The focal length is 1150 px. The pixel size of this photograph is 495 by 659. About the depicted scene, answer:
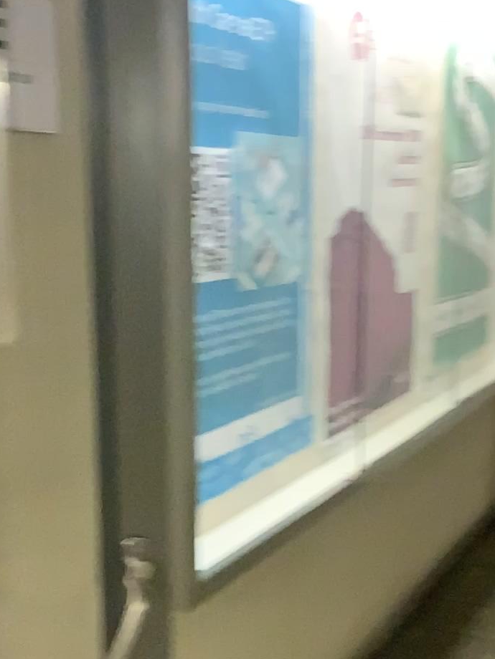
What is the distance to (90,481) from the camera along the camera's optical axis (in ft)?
5.13

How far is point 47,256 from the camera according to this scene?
1363mm

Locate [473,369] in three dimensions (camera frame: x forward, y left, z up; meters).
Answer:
(4.26, -0.83, -0.15)

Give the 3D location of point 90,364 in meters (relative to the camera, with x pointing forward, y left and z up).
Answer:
(1.39, 0.19, -0.04)

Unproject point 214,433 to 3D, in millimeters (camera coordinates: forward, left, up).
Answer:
(2389, 69, -218)

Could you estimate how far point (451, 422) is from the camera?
13.9 ft

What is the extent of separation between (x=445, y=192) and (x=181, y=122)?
2568 mm

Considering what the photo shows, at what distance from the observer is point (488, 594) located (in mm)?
4297

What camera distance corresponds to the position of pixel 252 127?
2516 millimetres

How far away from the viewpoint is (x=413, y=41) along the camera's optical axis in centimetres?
343

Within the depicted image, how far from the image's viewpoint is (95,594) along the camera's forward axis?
1509 millimetres

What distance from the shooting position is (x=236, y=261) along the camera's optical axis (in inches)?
96.9

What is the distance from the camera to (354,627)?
11.3 ft
